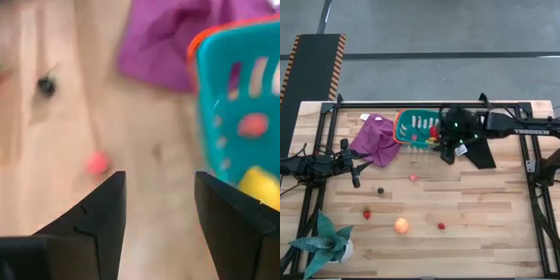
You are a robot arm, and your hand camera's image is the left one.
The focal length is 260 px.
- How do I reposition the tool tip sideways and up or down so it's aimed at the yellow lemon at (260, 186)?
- right by 9.9 centimeters, down by 6.8 centimeters
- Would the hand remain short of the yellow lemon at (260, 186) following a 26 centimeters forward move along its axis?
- no
